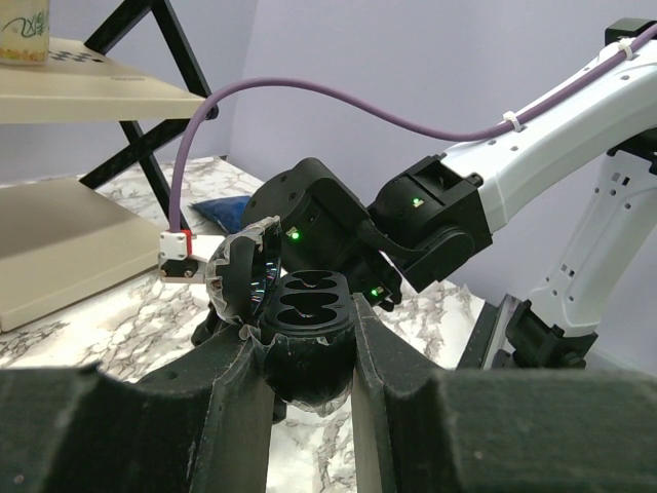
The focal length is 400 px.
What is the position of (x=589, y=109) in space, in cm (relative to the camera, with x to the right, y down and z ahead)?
(18.4, -10.1, 28.2)

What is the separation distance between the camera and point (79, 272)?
0.462 metres

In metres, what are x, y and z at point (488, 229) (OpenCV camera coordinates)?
(0.115, -0.016, 0.293)

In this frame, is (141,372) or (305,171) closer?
(305,171)

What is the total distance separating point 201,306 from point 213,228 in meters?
0.209

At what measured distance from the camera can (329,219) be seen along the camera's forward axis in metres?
0.259

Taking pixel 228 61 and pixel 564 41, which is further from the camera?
pixel 228 61

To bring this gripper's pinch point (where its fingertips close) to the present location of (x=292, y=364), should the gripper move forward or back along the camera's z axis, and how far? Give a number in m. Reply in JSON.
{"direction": "back", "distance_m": 0.066}

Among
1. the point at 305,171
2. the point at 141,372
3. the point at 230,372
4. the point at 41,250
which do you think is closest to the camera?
the point at 230,372

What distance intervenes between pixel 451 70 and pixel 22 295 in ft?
2.384

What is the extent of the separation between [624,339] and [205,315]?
2.345 ft

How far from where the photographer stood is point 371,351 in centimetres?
8.8

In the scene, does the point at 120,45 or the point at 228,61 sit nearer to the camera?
the point at 120,45

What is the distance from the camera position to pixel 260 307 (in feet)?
0.342

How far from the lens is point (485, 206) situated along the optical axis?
0.939 ft

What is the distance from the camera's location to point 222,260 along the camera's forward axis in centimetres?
9.7

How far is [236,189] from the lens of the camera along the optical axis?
0.860 metres

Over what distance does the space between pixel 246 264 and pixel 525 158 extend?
0.833 ft

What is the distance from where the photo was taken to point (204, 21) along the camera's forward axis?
0.792 meters

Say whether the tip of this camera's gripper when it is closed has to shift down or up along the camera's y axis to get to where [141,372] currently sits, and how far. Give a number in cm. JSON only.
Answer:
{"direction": "down", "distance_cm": 10.4}

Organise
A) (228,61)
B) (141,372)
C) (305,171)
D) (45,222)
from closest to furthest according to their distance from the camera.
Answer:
(305,171) → (141,372) → (45,222) → (228,61)

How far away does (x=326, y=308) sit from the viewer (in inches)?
4.85

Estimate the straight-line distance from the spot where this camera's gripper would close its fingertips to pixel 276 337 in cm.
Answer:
4.9

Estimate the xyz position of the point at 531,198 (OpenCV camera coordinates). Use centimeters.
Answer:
(15.1, -4.0, 30.3)

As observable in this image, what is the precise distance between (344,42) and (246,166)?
38.5 cm

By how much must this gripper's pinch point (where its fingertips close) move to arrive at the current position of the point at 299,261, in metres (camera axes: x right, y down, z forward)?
(-0.015, -0.012, 0.115)

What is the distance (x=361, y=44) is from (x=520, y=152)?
0.616m
